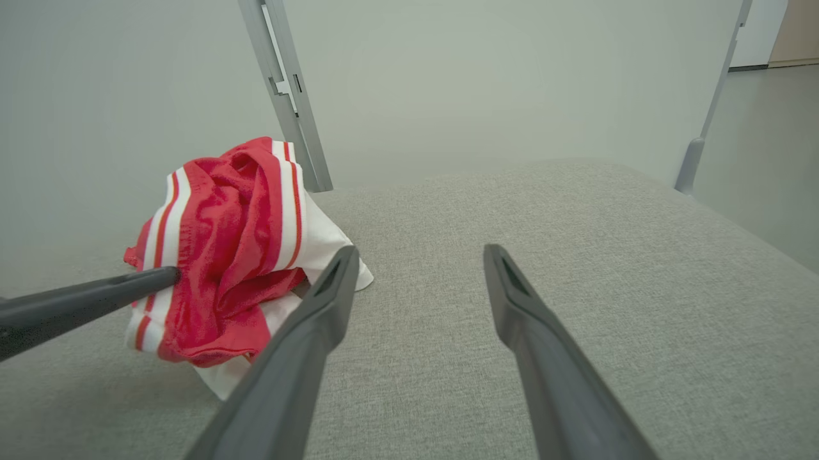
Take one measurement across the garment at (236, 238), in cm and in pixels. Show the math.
True span ≈ 14.6 cm
Opposite edges: (144, 351), (298, 163)
Apparent span = √((298 - 144)² + (351 - 163)²) = 243 px
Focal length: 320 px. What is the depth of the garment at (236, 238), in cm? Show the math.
Depth = focal length × true span / apparent span = 320 × 14.6 / 243 = 19.2 cm
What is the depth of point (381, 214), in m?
0.373
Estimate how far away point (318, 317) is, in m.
0.080
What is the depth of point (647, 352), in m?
0.197
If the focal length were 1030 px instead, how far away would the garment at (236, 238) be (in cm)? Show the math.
Depth = focal length × true span / apparent span = 1030 × 14.6 / 243 = 61.9 cm
